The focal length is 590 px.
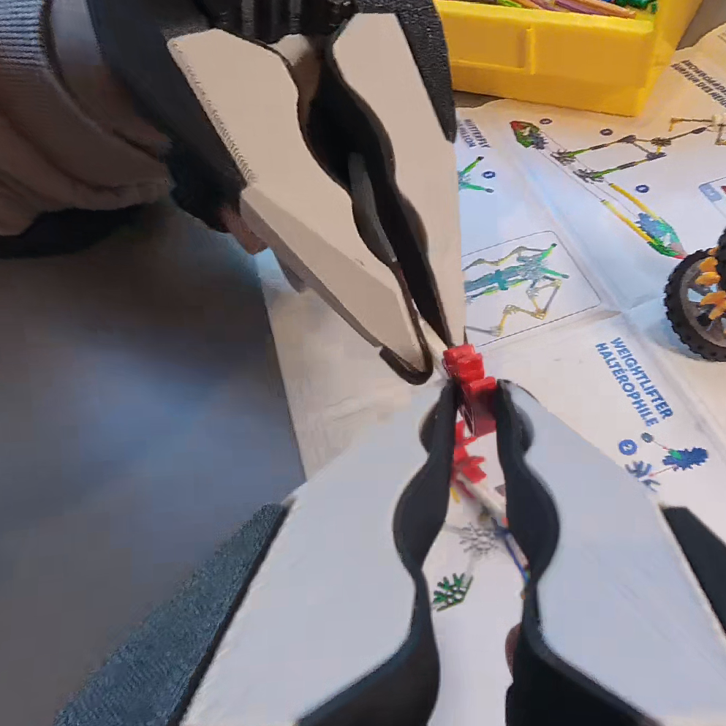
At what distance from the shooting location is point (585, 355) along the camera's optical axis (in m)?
0.229

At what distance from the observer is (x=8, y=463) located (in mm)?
265

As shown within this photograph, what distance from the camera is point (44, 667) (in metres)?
0.202

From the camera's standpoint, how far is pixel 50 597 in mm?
218

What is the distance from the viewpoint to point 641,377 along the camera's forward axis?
0.215 m

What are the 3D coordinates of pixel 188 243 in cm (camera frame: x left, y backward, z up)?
(8.2, -33.9, 5.7)

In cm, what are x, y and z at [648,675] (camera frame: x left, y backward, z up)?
(-3.3, -5.8, -3.6)

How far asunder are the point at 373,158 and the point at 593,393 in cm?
11.5

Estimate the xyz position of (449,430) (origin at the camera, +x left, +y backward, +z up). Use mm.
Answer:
(-19, -120, -15)

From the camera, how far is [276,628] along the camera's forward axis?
74mm

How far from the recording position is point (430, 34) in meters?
0.188

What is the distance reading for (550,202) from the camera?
295mm

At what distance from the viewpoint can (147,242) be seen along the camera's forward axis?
34.7 cm
